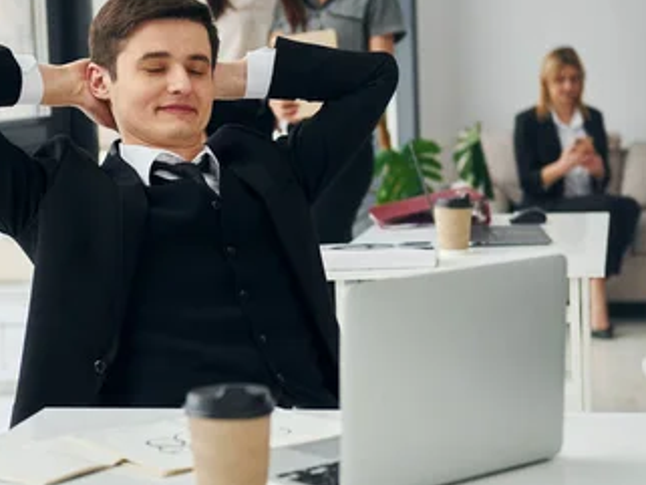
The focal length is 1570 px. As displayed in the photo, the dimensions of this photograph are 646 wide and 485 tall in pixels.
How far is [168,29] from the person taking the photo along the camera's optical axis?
2.20 metres

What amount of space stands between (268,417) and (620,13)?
707cm

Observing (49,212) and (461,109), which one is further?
(461,109)

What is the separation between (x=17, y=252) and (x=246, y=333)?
5.25ft

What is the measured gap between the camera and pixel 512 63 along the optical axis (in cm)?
827

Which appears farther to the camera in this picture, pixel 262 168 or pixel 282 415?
pixel 262 168

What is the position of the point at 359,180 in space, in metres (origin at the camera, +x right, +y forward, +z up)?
(0.10, 4.43, 0.18)

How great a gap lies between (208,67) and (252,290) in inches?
12.8

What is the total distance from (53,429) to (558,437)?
581mm

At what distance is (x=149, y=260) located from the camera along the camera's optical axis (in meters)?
2.17

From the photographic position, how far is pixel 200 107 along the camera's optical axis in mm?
2220

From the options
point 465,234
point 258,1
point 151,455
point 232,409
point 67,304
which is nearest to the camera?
point 232,409

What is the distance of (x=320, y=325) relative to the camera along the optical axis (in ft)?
7.30

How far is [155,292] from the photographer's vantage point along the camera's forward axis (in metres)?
2.16

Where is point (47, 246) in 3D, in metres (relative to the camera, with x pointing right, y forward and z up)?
(-0.37, 2.10, -0.01)

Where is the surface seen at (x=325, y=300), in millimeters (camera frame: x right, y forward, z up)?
(3, 2249, -83)

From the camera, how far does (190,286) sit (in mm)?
2165

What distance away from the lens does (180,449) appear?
1.65 metres

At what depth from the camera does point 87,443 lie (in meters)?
1.68

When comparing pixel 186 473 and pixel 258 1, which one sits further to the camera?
pixel 258 1

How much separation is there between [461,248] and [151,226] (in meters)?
1.44

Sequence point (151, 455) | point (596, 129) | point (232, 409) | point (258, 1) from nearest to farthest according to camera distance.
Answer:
1. point (232, 409)
2. point (151, 455)
3. point (258, 1)
4. point (596, 129)

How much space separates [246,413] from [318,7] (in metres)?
3.23
